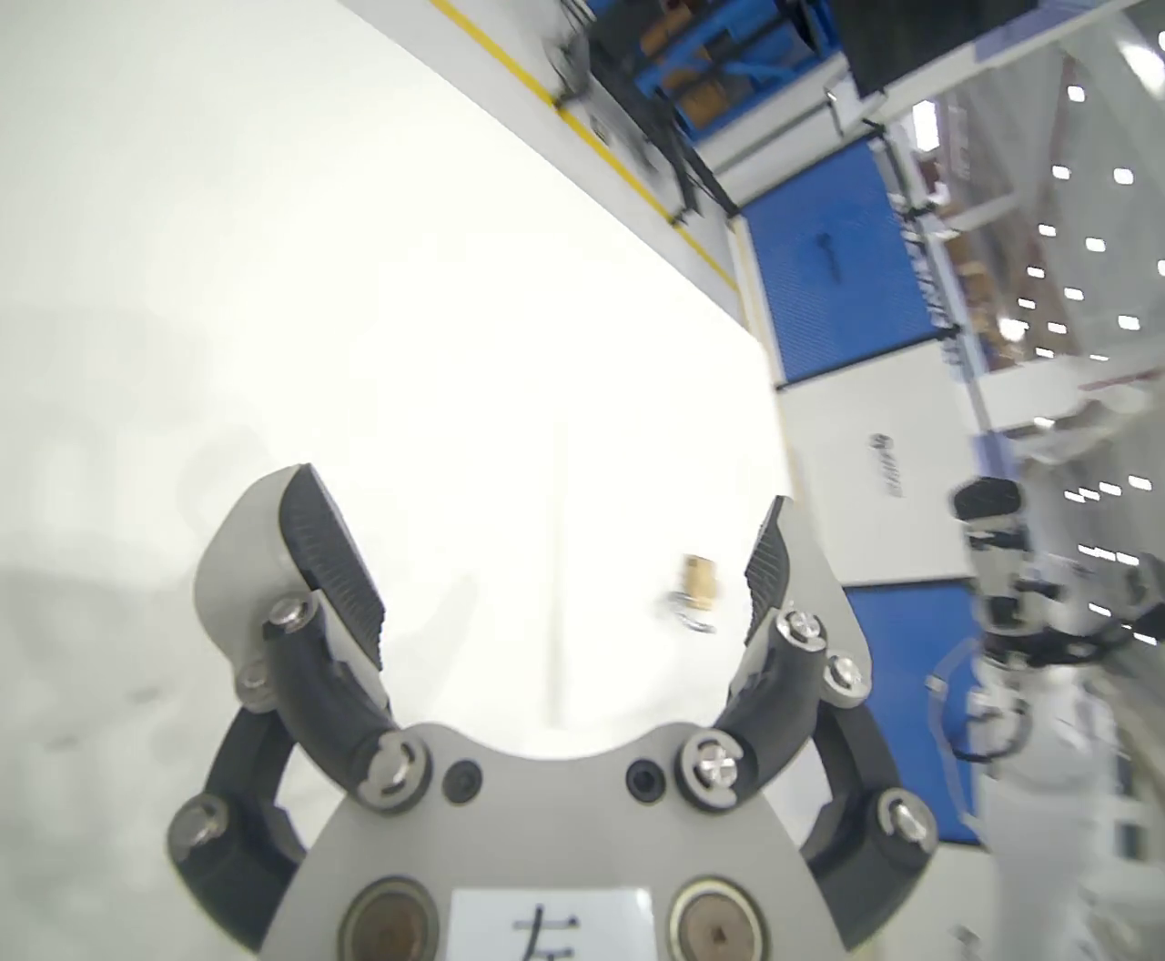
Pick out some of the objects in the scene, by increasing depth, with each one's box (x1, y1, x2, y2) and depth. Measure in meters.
- brass padlock: [682, 555, 717, 612]; 0.399 m
- brown cardboard box: [641, 5, 693, 56]; 1.792 m
- blue shelf rack: [634, 0, 841, 141]; 1.873 m
- brown cardboard box: [664, 49, 732, 128]; 2.329 m
- brown cardboard box: [958, 265, 998, 305]; 3.229 m

